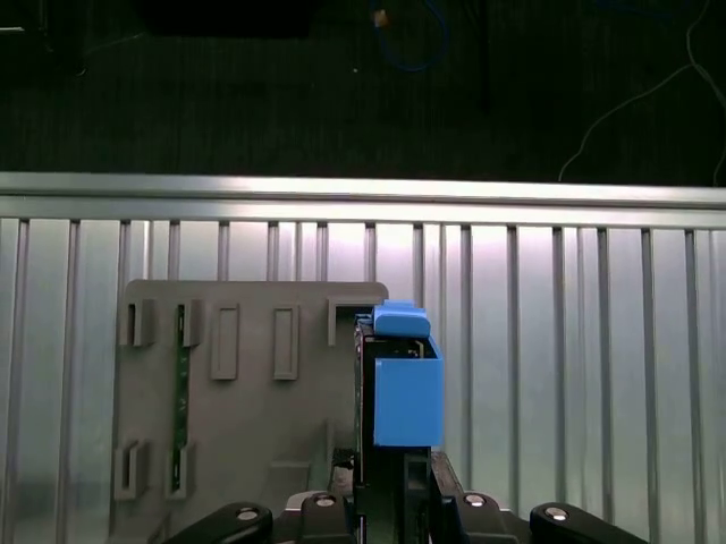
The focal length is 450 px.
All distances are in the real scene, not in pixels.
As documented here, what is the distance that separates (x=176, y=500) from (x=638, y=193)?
0.455 meters

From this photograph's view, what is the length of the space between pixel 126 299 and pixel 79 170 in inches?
40.73

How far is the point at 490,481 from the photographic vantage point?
1.199 feet

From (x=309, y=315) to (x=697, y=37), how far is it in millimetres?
1567

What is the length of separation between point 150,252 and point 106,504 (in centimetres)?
20.0

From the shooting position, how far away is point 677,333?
1.252 ft

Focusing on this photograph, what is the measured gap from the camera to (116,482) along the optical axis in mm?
319

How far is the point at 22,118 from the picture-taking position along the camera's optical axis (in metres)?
1.140

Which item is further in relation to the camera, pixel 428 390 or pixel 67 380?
pixel 67 380

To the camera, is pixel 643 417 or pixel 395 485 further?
pixel 643 417

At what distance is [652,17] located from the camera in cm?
128.9

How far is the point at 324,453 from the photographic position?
0.351 meters

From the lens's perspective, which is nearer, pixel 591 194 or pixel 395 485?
pixel 395 485

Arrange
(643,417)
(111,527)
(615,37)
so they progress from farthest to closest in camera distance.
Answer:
(615,37) → (643,417) → (111,527)

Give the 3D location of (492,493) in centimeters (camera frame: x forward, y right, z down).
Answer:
(36.5, 10.6, 17.7)

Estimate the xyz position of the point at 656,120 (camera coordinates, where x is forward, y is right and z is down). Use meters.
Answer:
(1.266, 0.835, -0.448)

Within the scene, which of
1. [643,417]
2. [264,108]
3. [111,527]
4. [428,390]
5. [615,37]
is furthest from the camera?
[615,37]

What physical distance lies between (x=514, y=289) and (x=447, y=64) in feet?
3.405

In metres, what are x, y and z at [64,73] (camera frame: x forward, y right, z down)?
(1.151, -0.777, -0.531)

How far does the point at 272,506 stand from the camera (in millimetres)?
348

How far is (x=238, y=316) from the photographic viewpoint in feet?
1.141

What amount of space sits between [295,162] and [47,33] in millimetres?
715

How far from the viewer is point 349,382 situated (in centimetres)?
35.3
